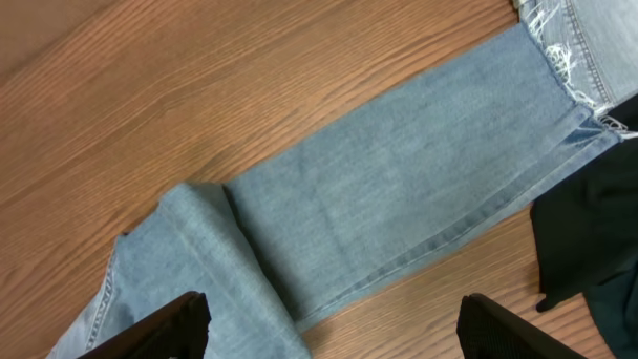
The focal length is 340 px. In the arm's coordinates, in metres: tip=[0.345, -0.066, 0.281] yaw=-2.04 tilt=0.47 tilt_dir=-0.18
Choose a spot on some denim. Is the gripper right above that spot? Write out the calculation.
Denim: at (288, 240)
Going straight down, the gripper lands at: (371, 225)
Error right in the image ≈ -0.096 m
Error up in the image ≈ -0.020 m
Image right, in the arm's axes = (cos(yaw), sin(yaw)) = (cos(-2.04), sin(-2.04)) = (-0.452, -0.892)
Image up, in the arm's axes = (-sin(yaw), cos(yaw)) = (0.892, -0.452)
Move = error right * image right + error up * image up = -0.096 * (-0.452, -0.892) + (-0.020) * (0.892, -0.452) = (0.026, 0.095) m
Target = tip + move = (0.345, -0.066) + (0.026, 0.095) = (0.371, 0.029) m
Length of the move = sqrt(0.026^2 + 0.095^2) = 0.098 m
Lined up (within 0.02 m)? 0.098 >= 0.02, so no
